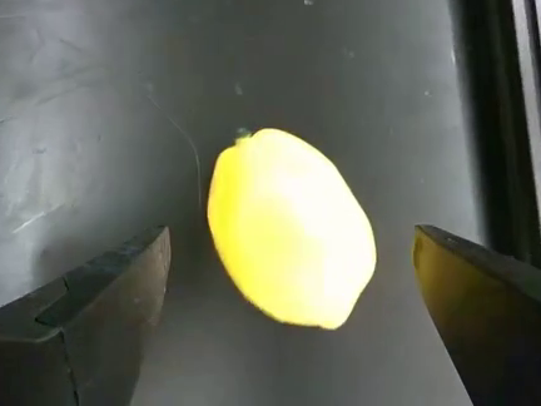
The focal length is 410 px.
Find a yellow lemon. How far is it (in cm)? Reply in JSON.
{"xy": [289, 246], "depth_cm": 12.6}
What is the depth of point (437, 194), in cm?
18.6
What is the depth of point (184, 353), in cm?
15.5
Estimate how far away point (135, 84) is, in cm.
15.8
